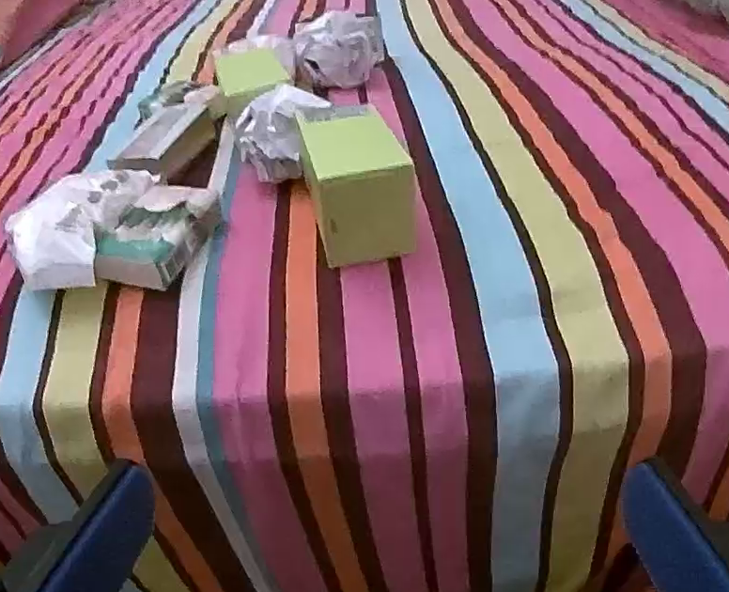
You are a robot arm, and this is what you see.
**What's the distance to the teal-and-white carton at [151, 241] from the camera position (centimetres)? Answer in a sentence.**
The teal-and-white carton at [151, 241] sits 29.6 cm from the camera.

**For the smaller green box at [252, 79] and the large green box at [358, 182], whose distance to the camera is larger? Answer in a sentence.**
As for the smaller green box at [252, 79] and the large green box at [358, 182], the farther away is the smaller green box.

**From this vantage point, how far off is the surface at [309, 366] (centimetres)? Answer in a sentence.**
The distance from the camera to the surface at [309, 366] is 26.8 cm.

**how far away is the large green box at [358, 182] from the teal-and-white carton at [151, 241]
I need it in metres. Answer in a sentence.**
Between the teal-and-white carton at [151, 241] and the large green box at [358, 182], the distance is 0.117 m.

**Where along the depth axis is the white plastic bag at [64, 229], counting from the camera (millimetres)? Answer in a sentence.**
Relative to the camera, the white plastic bag at [64, 229] sits at a depth of 291 mm.

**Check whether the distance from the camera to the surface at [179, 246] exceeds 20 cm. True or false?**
True.

